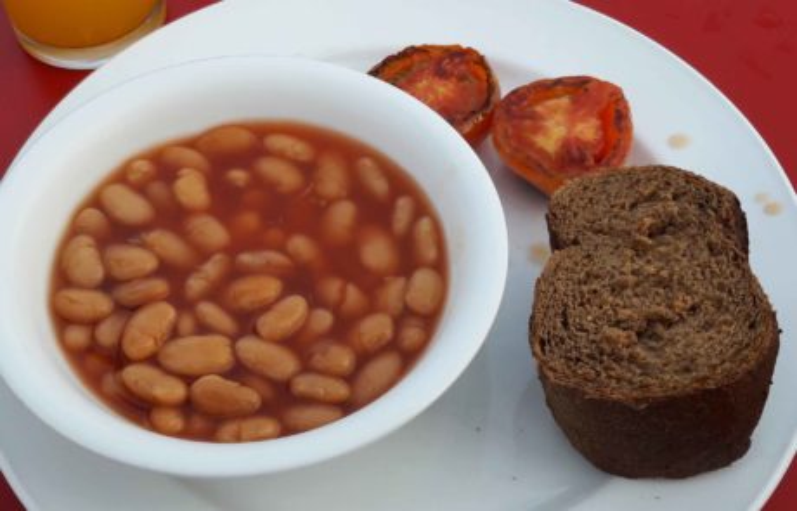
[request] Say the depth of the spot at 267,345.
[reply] Measured from the camera, the spot at 267,345 is 46.9 centimetres away.
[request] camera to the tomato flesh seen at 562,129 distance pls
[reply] The camera depth at the tomato flesh seen at 562,129 is 55.3 centimetres.
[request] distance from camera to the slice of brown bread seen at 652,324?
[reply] The distance from the camera to the slice of brown bread seen at 652,324 is 48.4 centimetres.
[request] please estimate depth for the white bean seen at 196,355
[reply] The depth of the white bean seen at 196,355 is 46.4 centimetres.
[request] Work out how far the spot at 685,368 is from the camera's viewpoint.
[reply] The distance between the lens and the spot at 685,368 is 46.9 centimetres.
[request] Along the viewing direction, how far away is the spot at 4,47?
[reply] The distance from the camera to the spot at 4,47 is 64.0 centimetres.
